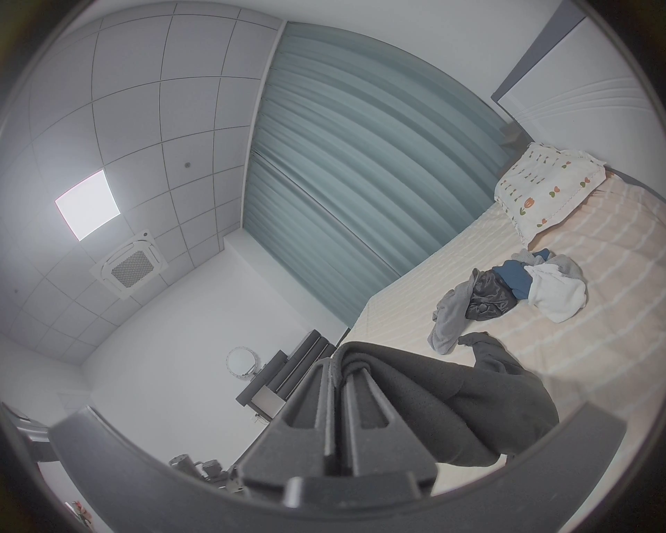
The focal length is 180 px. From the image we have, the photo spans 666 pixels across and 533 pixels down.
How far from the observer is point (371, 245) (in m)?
1.97

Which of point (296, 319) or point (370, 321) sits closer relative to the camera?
point (370, 321)

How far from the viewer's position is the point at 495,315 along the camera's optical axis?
1.375 feet

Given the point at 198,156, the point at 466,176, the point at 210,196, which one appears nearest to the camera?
the point at 466,176

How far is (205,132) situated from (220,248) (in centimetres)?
229.1

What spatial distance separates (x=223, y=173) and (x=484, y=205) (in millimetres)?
2970

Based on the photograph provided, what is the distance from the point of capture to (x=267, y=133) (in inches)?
71.84

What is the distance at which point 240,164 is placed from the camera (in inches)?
86.38

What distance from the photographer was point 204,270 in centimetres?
300.2

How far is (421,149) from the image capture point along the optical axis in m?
1.19

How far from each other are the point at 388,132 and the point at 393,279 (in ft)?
5.01

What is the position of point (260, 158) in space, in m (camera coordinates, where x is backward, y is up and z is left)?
(-2.108, 1.455, 0.967)

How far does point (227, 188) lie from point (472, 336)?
3.06 m

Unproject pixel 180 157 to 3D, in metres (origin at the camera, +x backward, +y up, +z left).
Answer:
(-1.369, 1.167, 1.622)

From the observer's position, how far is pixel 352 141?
1.44 meters

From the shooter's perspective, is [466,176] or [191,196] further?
[191,196]

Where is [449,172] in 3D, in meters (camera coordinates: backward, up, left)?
(-1.169, 0.740, -0.923)

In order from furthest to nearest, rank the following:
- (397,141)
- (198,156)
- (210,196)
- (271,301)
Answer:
(271,301) → (210,196) → (198,156) → (397,141)

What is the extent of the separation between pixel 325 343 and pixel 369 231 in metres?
2.04

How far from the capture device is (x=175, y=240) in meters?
2.10

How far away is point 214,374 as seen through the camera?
7.422 feet

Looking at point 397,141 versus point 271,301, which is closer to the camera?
point 397,141

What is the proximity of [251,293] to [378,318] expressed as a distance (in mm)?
2617
